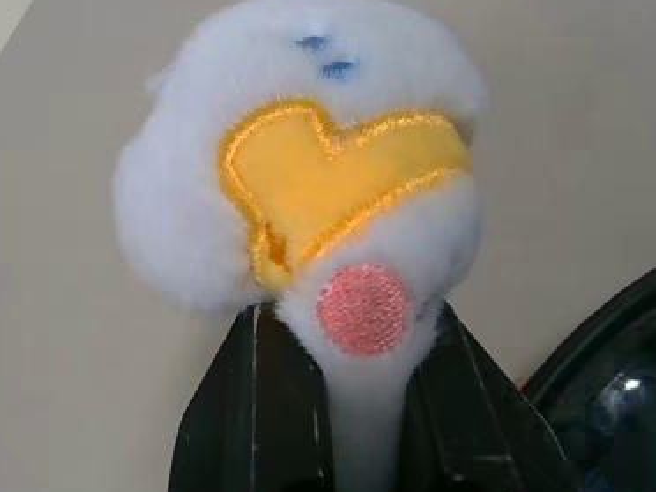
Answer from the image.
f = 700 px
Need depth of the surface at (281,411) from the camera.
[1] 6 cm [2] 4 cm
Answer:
[1]
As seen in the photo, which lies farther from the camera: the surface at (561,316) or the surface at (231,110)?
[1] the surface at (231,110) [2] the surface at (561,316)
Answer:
[2]
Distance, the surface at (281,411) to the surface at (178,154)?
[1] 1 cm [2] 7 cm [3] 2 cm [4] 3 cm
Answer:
[4]
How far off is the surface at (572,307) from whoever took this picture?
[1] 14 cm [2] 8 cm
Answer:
[1]
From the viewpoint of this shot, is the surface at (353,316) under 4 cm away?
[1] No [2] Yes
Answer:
[1]
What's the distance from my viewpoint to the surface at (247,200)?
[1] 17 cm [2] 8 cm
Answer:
[2]
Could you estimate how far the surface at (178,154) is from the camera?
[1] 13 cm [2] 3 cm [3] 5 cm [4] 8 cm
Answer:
[4]
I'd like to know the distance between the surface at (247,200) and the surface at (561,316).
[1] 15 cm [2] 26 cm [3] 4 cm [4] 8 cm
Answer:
[4]
